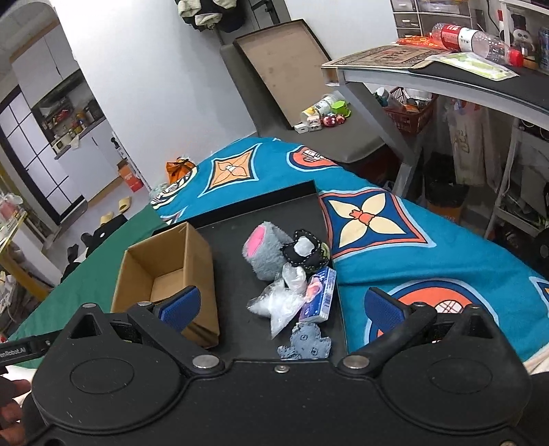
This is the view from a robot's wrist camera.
**Question:** Which side of the box seen at (172, 260) do I nudge, right or left, so it ends up farther from the middle of the image?
**Answer:** Right.

**Question:** I want a half-size crop that includes the box seen at (172, 260). Which half do I discard, right or left?
**Answer:** Right.

